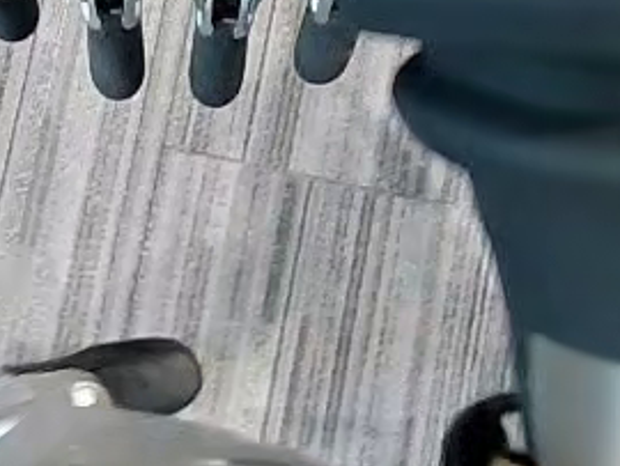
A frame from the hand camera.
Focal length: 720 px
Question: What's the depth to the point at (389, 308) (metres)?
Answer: 0.637 metres

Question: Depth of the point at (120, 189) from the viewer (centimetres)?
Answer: 59.9 centimetres

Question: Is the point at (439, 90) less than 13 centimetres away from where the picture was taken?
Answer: yes

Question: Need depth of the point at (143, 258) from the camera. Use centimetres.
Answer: 59.9 centimetres

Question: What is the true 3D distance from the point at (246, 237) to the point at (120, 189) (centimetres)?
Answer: 11.7 centimetres

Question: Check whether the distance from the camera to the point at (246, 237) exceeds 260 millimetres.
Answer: yes

